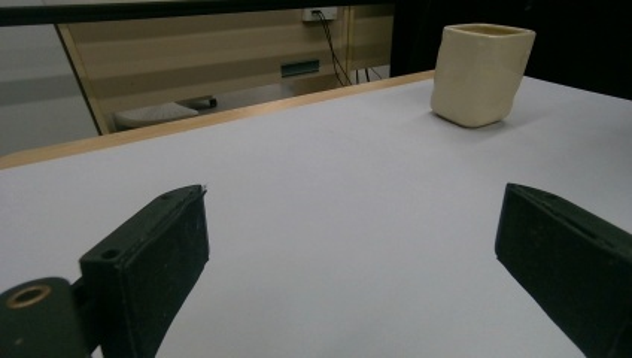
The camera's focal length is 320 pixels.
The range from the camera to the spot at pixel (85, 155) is 345 mm.
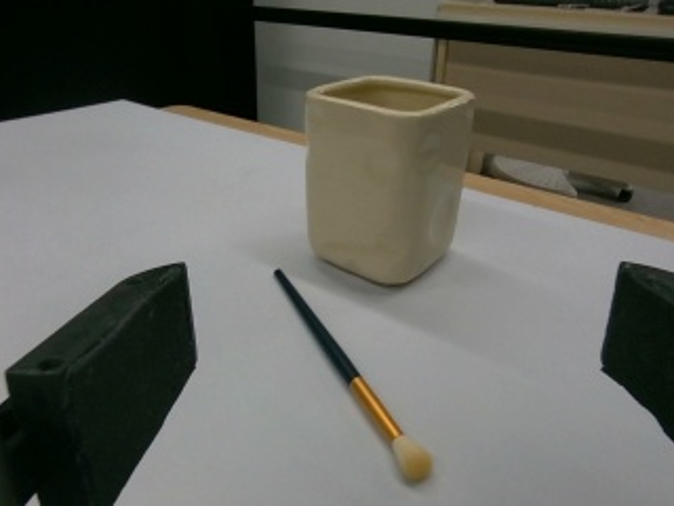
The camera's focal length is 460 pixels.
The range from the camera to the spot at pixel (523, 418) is 193 mm.
